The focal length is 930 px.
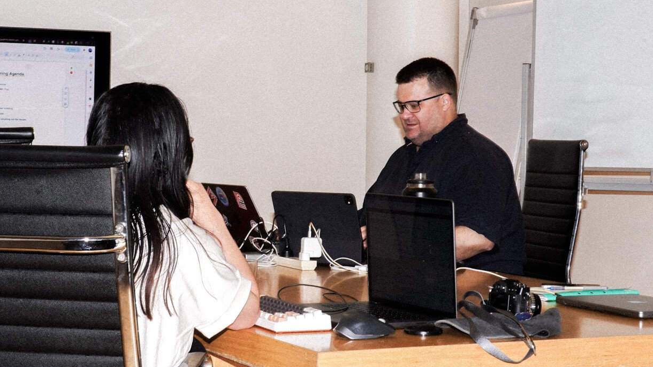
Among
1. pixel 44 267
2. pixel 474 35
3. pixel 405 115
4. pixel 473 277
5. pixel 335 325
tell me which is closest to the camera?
pixel 44 267

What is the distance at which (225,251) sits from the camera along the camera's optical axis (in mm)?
1983

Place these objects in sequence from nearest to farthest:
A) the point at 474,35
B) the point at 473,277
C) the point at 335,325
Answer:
the point at 335,325
the point at 473,277
the point at 474,35

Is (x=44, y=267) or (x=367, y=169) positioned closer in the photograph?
(x=44, y=267)

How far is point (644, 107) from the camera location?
4394 mm

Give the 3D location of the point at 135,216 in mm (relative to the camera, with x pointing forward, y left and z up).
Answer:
(1745, 362, -64)

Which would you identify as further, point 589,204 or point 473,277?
point 589,204

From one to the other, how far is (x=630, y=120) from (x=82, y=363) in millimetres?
3422

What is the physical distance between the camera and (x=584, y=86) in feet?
15.1

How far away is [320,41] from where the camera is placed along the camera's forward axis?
5842mm

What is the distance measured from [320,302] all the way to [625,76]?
8.92ft

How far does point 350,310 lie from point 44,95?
10.6 ft

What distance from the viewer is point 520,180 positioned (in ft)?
17.8

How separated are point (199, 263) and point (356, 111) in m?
4.26

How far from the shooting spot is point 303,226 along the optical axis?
3.15 meters

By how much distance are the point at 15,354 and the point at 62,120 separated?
3.50 m

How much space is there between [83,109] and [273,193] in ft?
7.02

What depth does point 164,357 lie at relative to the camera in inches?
70.1

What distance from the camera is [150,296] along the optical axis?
67.7 inches

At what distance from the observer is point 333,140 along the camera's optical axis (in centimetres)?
592

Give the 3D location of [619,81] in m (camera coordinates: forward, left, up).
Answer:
(4.48, -1.36, 0.48)

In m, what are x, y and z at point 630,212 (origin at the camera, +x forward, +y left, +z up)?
(4.91, -1.54, -0.15)

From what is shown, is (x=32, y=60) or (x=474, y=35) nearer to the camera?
(x=32, y=60)
